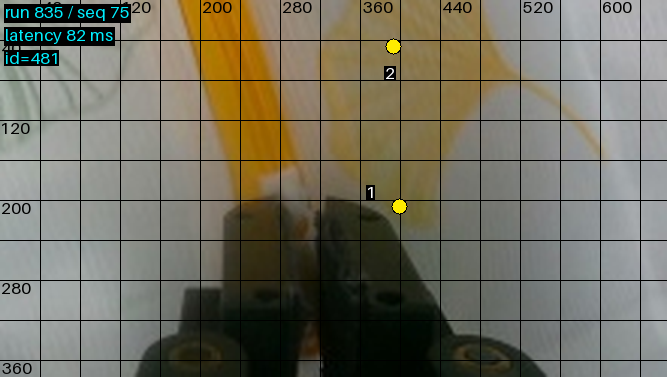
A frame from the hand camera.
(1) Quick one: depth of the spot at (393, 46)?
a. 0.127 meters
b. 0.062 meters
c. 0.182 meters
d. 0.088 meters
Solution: a
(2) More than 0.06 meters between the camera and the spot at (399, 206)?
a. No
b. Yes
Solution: b
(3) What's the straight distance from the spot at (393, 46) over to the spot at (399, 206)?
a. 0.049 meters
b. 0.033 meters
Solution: b
